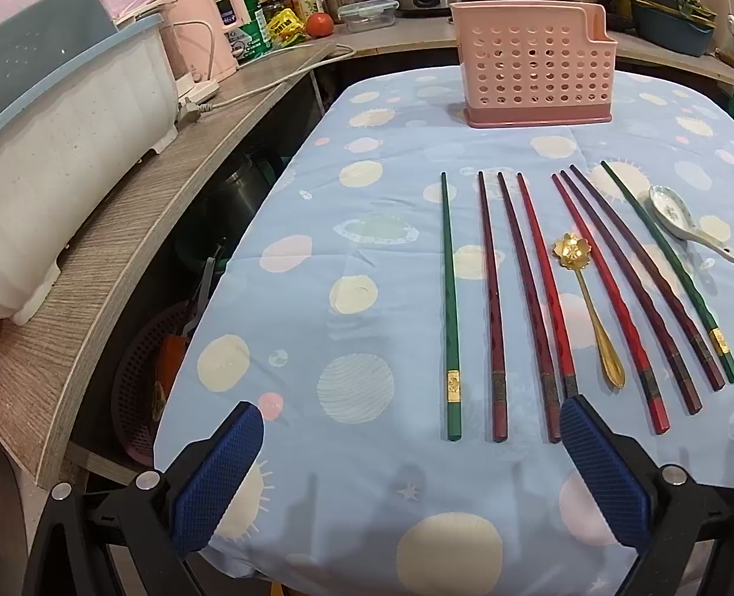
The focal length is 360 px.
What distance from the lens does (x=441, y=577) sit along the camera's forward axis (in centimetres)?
13.7

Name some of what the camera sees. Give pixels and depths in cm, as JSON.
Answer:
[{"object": "blue spotted tablecloth", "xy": [348, 266], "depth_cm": 27.8}, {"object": "pink perforated holder", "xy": [534, 67], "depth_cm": 30.0}, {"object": "gold spoon", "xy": [587, 307], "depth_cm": 20.4}, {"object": "wooden counter", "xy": [130, 218], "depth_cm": 30.0}, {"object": "white ceramic spoon", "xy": [685, 221], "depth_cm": 21.5}]

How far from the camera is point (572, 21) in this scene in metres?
0.247

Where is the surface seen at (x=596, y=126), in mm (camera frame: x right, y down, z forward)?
(263, -204, 328)

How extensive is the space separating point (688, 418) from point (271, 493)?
0.247 metres

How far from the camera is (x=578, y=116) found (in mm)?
335

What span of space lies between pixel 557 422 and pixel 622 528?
4.64 inches

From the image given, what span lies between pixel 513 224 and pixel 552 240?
33 mm

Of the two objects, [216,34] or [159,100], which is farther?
[216,34]

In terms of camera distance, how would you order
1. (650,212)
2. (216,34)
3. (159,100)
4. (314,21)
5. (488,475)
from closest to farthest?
1. (488,475)
2. (650,212)
3. (159,100)
4. (216,34)
5. (314,21)

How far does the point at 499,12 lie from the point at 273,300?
1.135 feet

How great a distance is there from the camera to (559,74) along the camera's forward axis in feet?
0.981

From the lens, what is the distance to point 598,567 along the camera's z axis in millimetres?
113

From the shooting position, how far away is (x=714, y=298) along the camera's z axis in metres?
0.172

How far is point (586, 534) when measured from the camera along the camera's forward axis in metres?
0.127

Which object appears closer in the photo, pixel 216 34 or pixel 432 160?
pixel 432 160

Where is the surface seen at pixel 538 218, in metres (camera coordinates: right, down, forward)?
(0.136, -0.064, 0.262)

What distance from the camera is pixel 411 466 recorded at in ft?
0.581
